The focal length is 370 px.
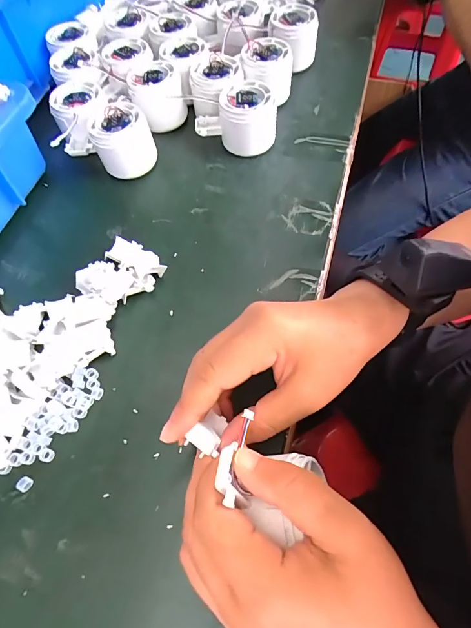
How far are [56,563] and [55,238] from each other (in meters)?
0.28

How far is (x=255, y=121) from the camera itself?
0.36 meters

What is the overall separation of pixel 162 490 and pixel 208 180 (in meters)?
0.29

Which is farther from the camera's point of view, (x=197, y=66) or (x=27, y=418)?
(x=197, y=66)

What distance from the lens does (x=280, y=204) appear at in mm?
363

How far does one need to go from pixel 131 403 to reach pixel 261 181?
0.25 metres

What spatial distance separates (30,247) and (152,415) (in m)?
0.22

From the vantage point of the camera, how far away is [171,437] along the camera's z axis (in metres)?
0.21

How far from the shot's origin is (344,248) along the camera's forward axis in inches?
27.86

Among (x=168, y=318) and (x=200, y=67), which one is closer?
(x=168, y=318)

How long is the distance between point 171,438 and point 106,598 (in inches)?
4.43

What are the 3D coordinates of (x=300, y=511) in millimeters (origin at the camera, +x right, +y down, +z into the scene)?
(29, 89, 165)

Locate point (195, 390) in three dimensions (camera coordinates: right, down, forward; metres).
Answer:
(-0.022, 0.042, 0.201)

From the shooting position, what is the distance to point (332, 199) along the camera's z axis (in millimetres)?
356

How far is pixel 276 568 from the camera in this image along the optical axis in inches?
6.05

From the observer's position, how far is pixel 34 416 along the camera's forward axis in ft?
0.89

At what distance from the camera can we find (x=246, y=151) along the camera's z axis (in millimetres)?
393

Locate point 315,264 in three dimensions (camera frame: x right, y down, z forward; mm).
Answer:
(72, -45, 328)

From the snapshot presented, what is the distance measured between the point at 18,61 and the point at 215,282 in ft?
1.15

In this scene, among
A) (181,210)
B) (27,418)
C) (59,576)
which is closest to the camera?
(59,576)

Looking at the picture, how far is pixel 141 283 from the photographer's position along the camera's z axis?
0.32 m

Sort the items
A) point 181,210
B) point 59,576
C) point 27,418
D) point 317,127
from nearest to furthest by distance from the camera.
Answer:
point 59,576, point 27,418, point 181,210, point 317,127
